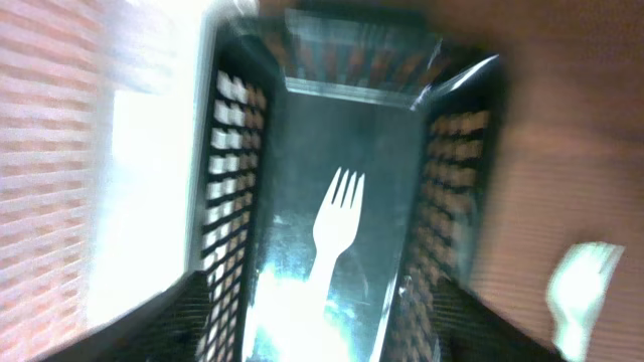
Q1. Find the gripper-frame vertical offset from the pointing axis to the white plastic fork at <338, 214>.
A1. Down 0.045 m

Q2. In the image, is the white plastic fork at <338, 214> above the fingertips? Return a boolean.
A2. True

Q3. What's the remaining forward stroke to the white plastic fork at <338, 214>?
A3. 0.124 m

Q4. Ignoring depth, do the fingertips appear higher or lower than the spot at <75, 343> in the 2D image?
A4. Higher

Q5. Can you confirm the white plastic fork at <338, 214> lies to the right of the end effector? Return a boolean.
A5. True

